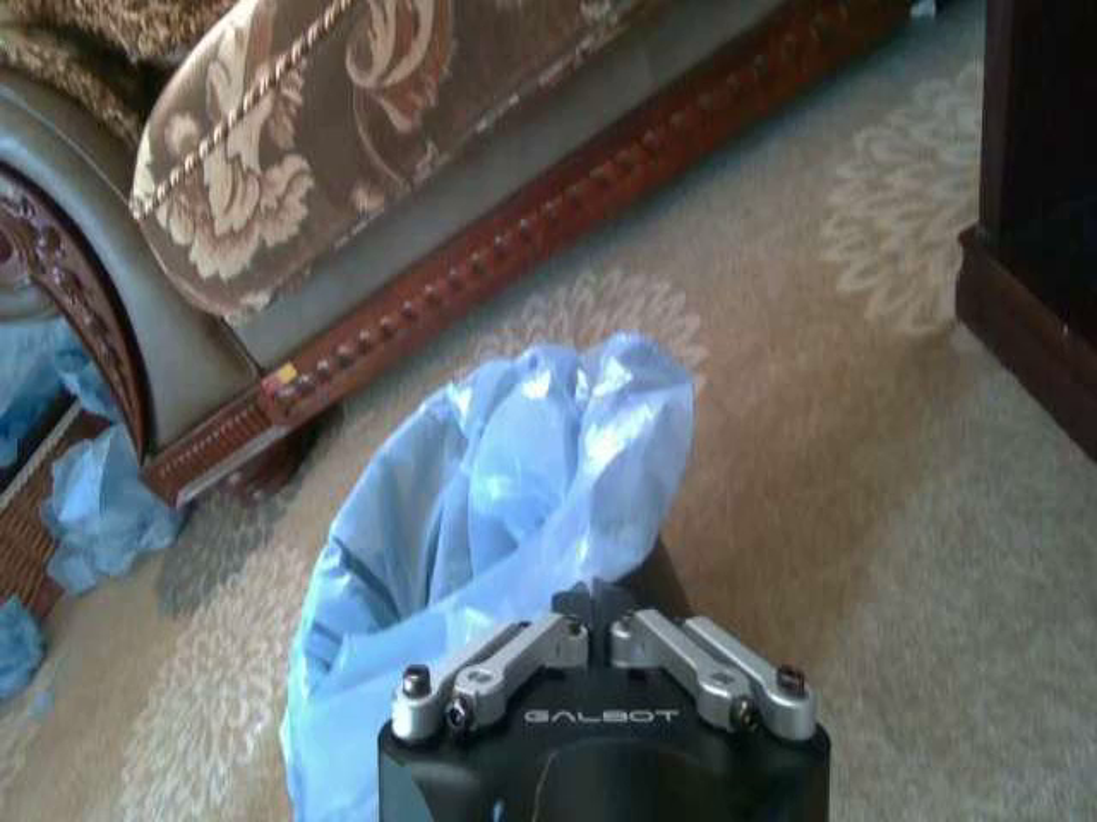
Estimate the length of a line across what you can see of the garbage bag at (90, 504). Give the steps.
Actual size: about 26.6 cm
Edges: (61, 457), (130, 568)
Size in pixels = sqrt((130 - 61)^2 + (568 - 457)^2) = 131 px
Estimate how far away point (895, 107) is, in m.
0.767
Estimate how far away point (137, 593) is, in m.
1.042
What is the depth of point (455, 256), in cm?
81.5
